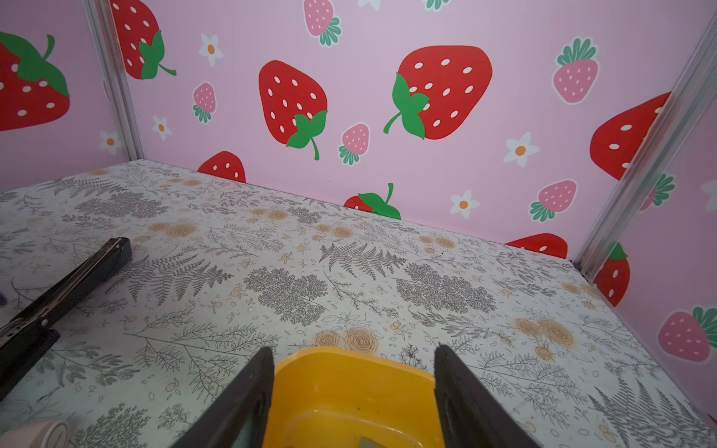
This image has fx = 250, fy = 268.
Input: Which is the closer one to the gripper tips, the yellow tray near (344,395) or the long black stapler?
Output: Given the yellow tray and the long black stapler, the closer one to the gripper is the yellow tray.
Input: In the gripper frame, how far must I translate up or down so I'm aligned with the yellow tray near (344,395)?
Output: For the arm to point straight at the yellow tray near (344,395), its up/down shift in the end effector's frame is 14.3 cm down.
